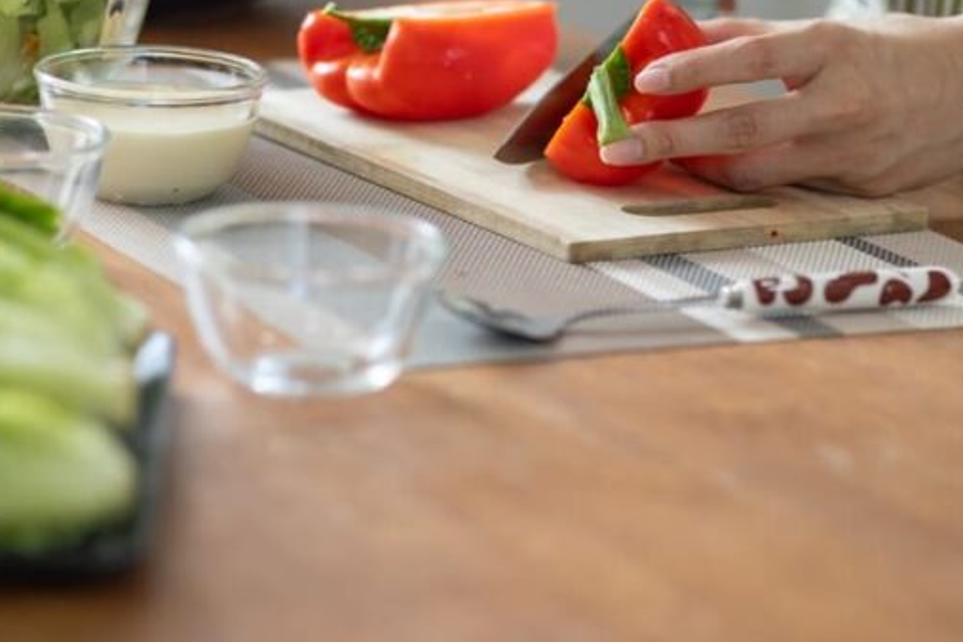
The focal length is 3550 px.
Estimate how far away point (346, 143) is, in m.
1.510
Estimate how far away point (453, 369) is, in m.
1.224
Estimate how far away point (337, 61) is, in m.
1.567
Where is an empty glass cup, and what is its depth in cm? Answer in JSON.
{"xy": [308, 293], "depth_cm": 115.7}
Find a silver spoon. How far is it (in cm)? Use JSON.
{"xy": [739, 301], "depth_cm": 130.5}
